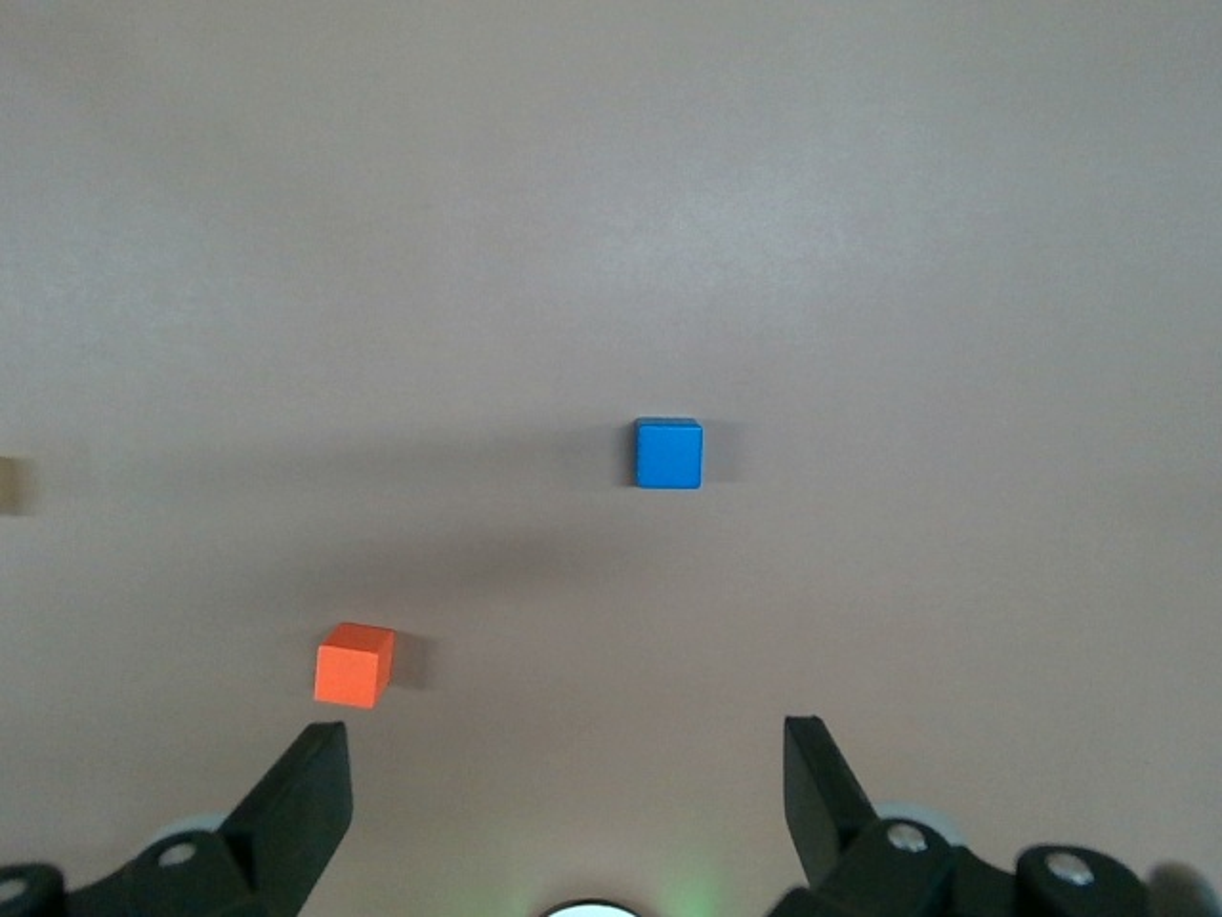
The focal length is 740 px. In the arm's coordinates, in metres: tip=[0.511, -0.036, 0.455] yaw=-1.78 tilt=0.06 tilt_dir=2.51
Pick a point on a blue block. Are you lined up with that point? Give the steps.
Blue block: at (669, 444)
Going straight down, the gripper lands at: (611, 438)
Offset right in the image: about 0.045 m
Offset up in the image: about 0.002 m
Image right, in the arm's axes = (cos(yaw), sin(yaw)) = (cos(-1.78), sin(-1.78)) = (-0.208, -0.978)
Image up, in the arm's axes = (-sin(yaw), cos(yaw)) = (0.978, -0.208)
Move = offset right * image right + offset up * image up = 0.045 * (-0.208, -0.978) + 0.002 * (0.978, -0.208) = (-0.007, -0.044) m
New position = tip + move = (0.511, -0.036) + (-0.007, -0.044) = (0.504, -0.080) m
Distance to move = sqrt((-0.007)^2 + (-0.044)^2) = 0.045 m
Lined up (within 0.02 m)? 0.045 >= 0.02, so no
